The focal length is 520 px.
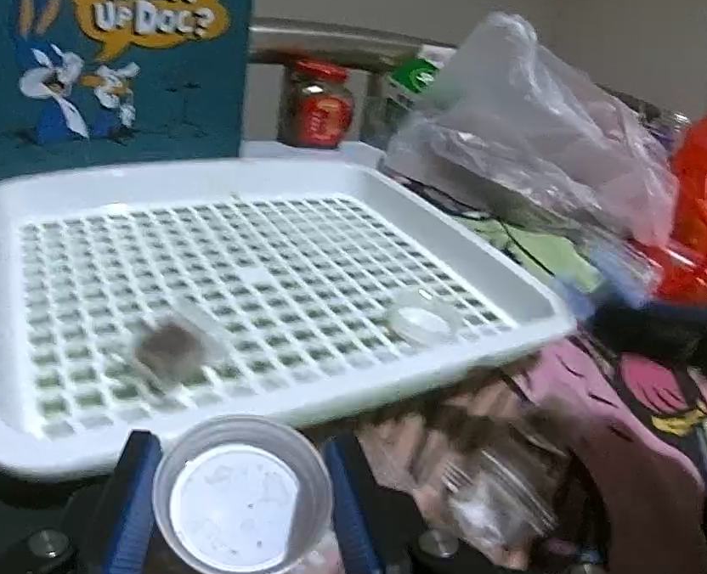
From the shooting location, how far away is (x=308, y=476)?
120mm

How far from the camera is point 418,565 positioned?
7.6 centimetres

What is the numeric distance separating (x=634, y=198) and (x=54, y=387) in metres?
0.496

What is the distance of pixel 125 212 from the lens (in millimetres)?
338

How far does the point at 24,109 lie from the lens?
0.364 meters

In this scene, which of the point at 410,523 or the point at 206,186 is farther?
the point at 206,186

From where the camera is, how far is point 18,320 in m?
0.216

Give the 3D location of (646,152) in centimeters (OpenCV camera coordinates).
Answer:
(27.9, -12.4, 42.3)

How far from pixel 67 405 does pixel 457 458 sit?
171 millimetres

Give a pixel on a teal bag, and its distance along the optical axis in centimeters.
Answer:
(115, 17), 38.1 centimeters

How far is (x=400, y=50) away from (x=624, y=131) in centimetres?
34.2

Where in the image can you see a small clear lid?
[425,320]

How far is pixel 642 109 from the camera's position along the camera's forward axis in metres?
0.749

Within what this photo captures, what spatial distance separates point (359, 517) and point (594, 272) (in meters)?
0.428

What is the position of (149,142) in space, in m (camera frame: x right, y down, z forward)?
(-0.186, -0.138, 0.447)

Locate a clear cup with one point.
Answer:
(242, 501)

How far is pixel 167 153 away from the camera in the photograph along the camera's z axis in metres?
0.462

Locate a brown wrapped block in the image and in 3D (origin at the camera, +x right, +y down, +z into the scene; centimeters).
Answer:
(170,344), at (-7.6, 2.4, 20.8)

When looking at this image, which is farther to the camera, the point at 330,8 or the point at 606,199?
the point at 330,8

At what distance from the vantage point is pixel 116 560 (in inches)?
2.72

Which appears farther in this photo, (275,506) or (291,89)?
(291,89)
